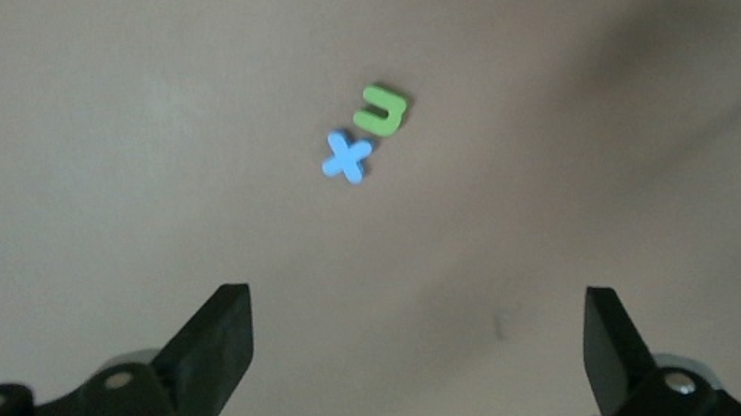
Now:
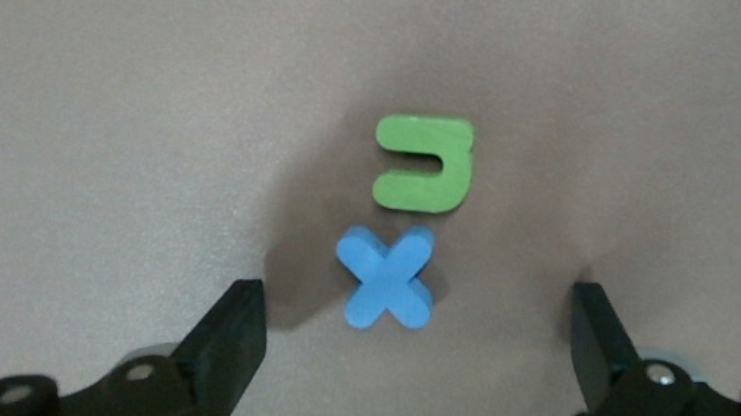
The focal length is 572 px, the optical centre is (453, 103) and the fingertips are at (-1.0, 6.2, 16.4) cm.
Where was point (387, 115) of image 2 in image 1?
[369, 86]
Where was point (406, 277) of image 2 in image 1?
[356, 160]
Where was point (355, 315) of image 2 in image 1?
[327, 169]
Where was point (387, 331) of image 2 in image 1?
[340, 182]
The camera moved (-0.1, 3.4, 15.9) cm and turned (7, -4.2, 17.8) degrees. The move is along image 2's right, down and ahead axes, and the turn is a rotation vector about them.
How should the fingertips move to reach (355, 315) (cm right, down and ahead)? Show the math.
Same point in image 1: (327, 169)
Lens distortion: small
Without the rotation = (327, 169) rotated by (-7, 4.2, -17.8) degrees = (404, 269)
Parallax in x = 404 - 355 = 49 px
Pixels from centre = 404 - 453 = -49 px
Depth = (focal length * move right - pixels from centre * move ahead) / parallax = (572 * (-0.1) - (-49) * 15.9) / 49 = (-57.2 - (-779.1)) / 49 = 721.9 / 49 = 14.7 cm
Right of the camera = (x - centre x) * depth / focal length = (355 - 453) * 14.7 / 572 = -2.5 cm
Down from the camera = (y - centre y) * depth / focal length = (315 - 103) * 14.7 / 572 = 5.4 cm
Offset = (right, down, depth) - fingertips = (-2.5, 5.4, 14.7) - (-1.0, 6.2, 16.4) = (-1.5, -0.8, -1.7) cm
Would closing now pinch that exact spot? yes
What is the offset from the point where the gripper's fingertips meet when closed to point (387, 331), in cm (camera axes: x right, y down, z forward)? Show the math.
Same point in image 1: (340, 182)
Lens distortion: small
Without the rotation = (340, 182) rotated by (-7, 4.2, -17.8) degrees = (421, 278)
Parallax in y = 278 - 331 = -53 px
Pixels from centre = 278 - 103 = 175 px
Depth = (focal length * move down - pixels from centre * move ahead) / parallax = (572 * 3.4 - 175 * 15.9) / (-53) = (1944.8 - 2782.5) / (-53) = -837.7 / (-53) = 15.8 cm
Right of the camera = (x - centre x) * depth / focal length = (387 - 453) * 15.8 / 572 = -1.8 cm
Down from the camera = (y - centre y) * depth / focal length = (331 - 103) * 15.8 / 572 = 6.3 cm
Offset = (right, down, depth) - fingertips = (-1.8, 6.3, 15.8) - (-1.0, 6.2, 16.4) = (-0.8, 0.1, -0.6) cm
Would closing now pinch that exact spot? yes
